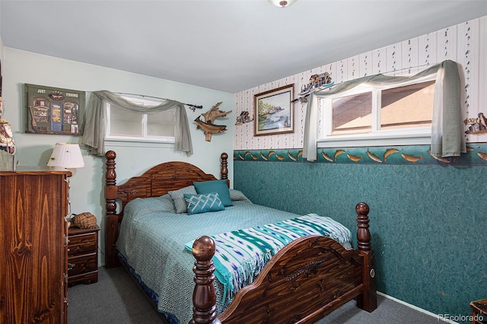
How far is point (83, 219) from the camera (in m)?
2.723
